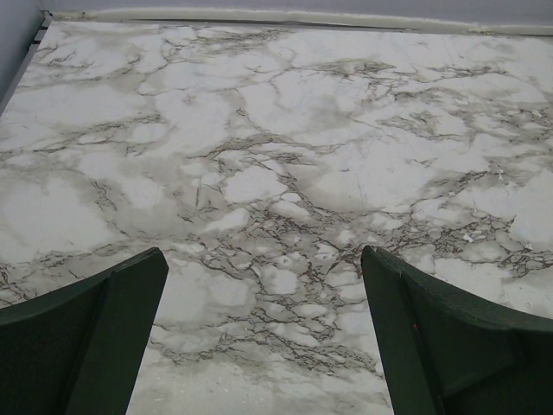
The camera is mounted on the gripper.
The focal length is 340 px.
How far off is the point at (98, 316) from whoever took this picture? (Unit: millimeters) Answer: 93
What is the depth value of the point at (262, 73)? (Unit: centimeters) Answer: 39.9
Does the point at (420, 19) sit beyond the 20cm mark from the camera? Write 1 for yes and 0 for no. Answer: 1
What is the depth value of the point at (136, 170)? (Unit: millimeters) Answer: 324
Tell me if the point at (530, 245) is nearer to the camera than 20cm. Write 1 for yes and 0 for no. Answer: 0
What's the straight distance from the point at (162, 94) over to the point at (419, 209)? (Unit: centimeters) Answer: 29.6
